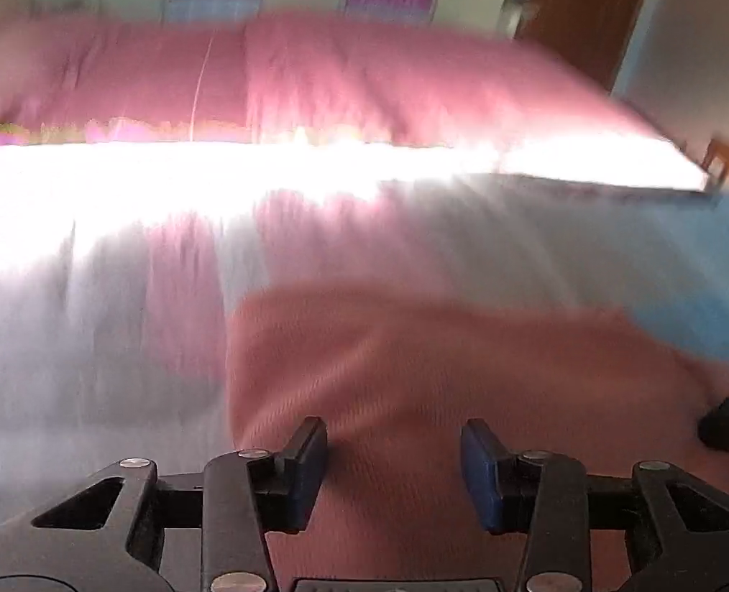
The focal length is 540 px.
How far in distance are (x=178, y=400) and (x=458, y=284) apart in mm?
176

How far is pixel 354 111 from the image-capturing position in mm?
1025

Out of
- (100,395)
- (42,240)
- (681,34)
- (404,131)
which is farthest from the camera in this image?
(681,34)

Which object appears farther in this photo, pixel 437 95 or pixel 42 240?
pixel 437 95

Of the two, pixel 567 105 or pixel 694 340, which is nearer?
pixel 694 340

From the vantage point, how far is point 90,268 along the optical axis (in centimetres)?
28.8

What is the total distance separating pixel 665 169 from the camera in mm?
1166

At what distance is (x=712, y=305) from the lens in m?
0.37

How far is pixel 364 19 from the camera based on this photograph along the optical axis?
164.9cm

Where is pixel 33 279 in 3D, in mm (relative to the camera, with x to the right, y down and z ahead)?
(-194, -10, 273)

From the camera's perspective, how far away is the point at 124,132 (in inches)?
37.13

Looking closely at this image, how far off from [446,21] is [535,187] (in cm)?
219.9

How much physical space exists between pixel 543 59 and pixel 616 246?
1.60 meters

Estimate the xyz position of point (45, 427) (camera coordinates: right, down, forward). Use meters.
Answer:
(-0.147, 0.058, 0.212)

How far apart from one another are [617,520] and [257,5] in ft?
7.66

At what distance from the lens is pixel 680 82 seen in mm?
2720

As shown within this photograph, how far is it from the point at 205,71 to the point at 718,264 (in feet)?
3.93

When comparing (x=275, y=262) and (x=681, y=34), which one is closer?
(x=275, y=262)

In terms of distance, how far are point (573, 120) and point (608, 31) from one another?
2299 millimetres

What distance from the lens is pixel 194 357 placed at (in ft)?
0.85

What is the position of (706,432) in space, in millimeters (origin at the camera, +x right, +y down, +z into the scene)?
(147, 59, 195)

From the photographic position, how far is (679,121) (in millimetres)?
2780

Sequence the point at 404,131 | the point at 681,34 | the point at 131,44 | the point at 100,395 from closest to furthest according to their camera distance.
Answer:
the point at 100,395 < the point at 404,131 < the point at 131,44 < the point at 681,34
